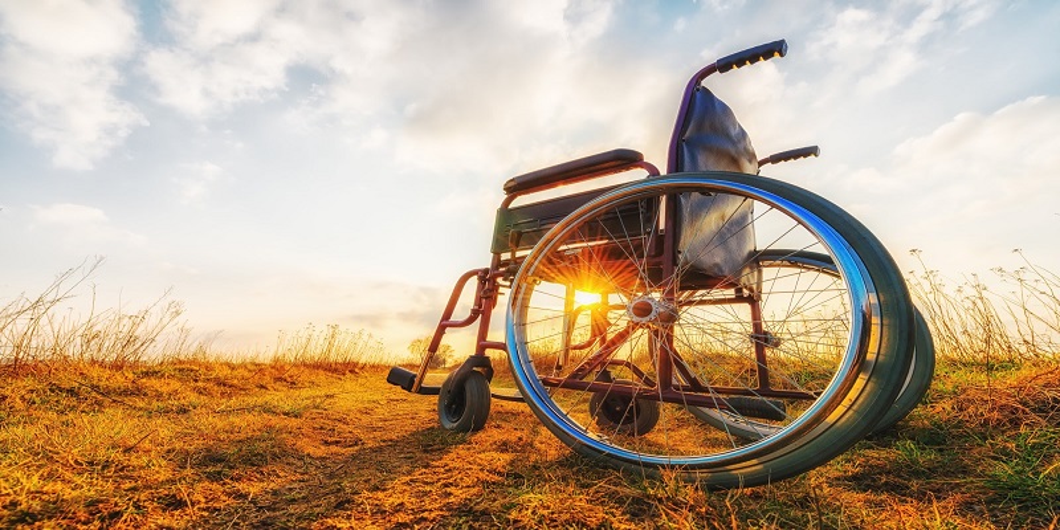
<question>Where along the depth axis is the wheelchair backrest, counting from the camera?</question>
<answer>106.6 centimetres</answer>
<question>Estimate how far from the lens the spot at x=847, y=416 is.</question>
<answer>68.1 centimetres</answer>
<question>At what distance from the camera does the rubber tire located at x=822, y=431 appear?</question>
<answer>69.2 centimetres</answer>
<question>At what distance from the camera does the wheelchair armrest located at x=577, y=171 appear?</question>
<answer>111.0 centimetres</answer>
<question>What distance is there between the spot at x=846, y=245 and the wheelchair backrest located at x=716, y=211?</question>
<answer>32.8 centimetres</answer>
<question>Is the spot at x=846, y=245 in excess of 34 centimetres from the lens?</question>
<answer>yes</answer>
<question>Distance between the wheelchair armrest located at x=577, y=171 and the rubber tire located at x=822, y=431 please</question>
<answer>63.0 centimetres</answer>
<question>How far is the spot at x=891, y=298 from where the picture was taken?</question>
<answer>70.0 centimetres</answer>
